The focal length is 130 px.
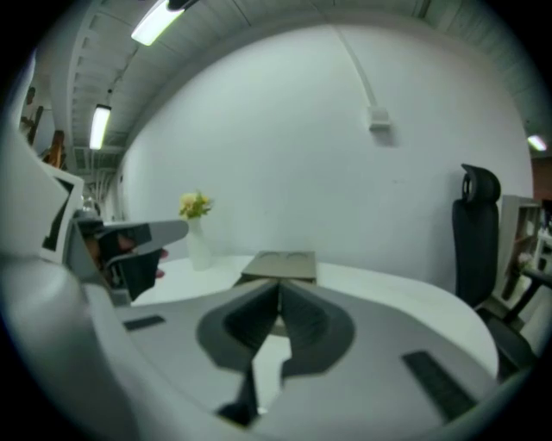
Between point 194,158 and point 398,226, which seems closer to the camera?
point 398,226

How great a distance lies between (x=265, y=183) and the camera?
0.578 m

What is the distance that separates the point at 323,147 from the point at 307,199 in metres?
0.223

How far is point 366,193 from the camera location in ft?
1.466

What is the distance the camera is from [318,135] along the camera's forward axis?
18.39 inches

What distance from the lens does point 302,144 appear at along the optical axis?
496 mm

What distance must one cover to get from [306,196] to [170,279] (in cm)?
66.5

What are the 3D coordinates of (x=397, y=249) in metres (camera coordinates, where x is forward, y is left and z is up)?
(0.428, -0.495, -0.133)

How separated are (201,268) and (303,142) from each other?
695 millimetres

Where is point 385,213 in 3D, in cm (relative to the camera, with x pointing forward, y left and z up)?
(42.9, -42.0, 1.8)

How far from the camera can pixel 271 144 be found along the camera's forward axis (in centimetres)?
53.8

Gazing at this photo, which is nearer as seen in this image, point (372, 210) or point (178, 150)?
point (372, 210)

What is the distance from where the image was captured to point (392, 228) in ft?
1.405

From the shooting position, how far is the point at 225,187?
0.658m

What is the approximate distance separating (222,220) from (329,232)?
567 mm

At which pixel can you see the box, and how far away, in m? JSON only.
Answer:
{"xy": [280, 265], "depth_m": 0.439}

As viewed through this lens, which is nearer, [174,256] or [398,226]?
[398,226]

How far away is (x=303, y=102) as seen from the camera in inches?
18.00
